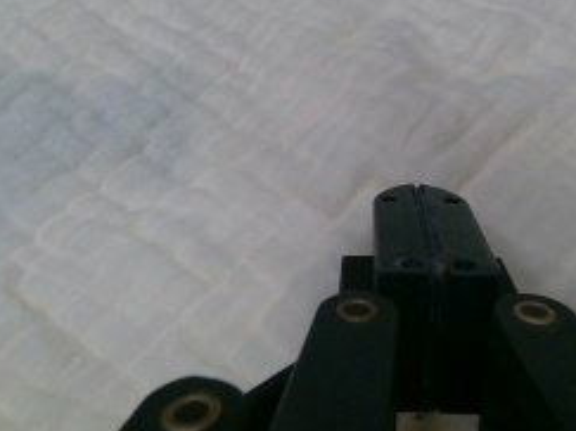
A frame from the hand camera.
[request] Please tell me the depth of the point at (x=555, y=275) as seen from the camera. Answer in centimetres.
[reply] Around 10.5 centimetres
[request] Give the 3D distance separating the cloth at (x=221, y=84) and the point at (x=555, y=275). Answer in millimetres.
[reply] Around 96 millimetres
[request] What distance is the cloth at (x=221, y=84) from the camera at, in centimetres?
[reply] Around 13.9 centimetres
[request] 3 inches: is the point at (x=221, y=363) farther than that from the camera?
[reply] Yes
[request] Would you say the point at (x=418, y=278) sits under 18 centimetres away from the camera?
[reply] Yes
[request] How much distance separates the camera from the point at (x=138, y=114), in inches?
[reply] Around 5.5 inches
